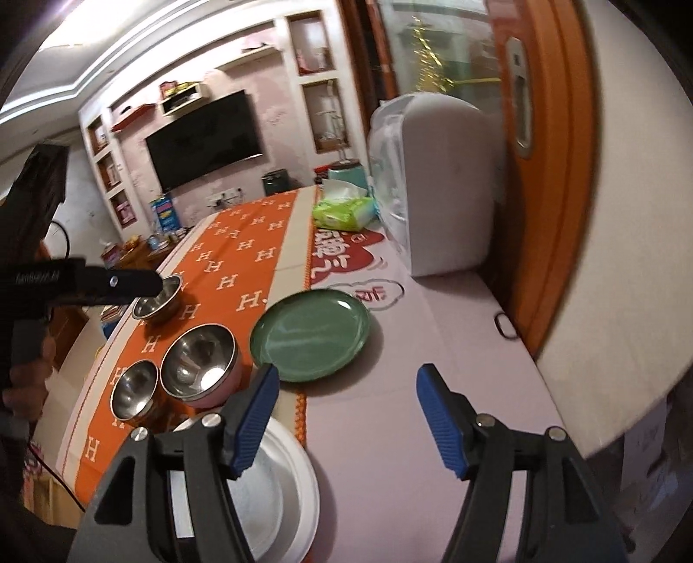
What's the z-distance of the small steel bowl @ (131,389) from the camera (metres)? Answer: 0.292 m
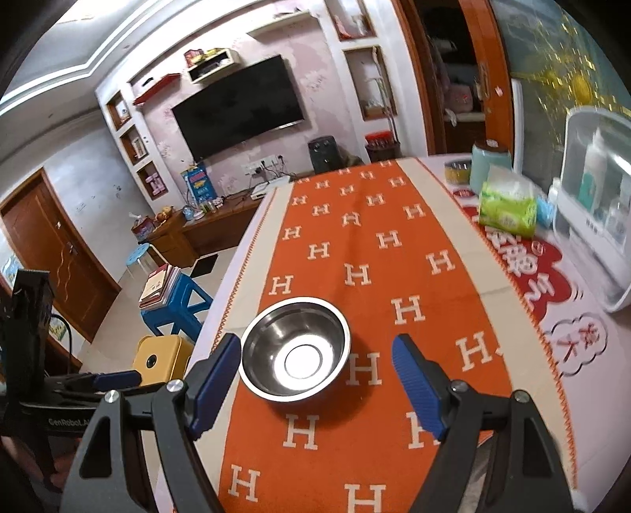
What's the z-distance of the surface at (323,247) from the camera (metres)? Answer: 0.498 m
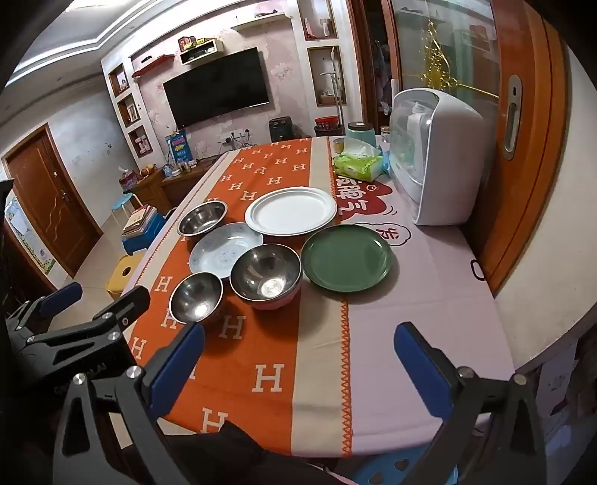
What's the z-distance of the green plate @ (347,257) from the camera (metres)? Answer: 0.441 m
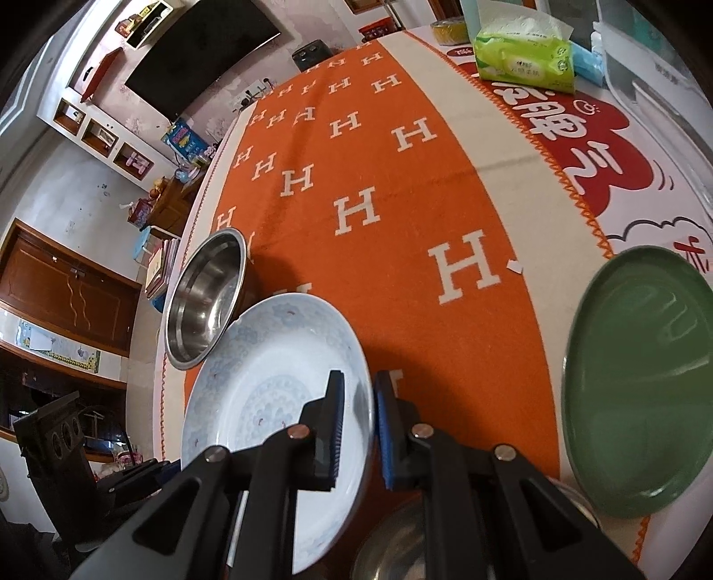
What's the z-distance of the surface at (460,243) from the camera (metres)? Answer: 0.188 m
